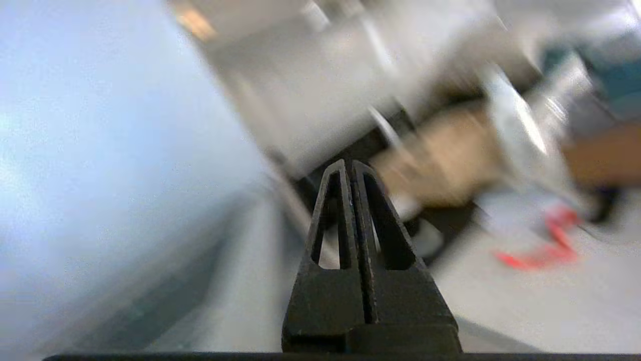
**The spot at [128, 336] — depth? Use cm. Leave out the unit.**
66.2

**Tell me how far into the scene the spot at [118, 336] sits, measured from the camera. Use cm. Leave out the unit.**
64.7

**What is the Euclidean distance between the spot at [118, 336] and the spot at [128, 336]? Use cm. Leave out the unit.**
2.1

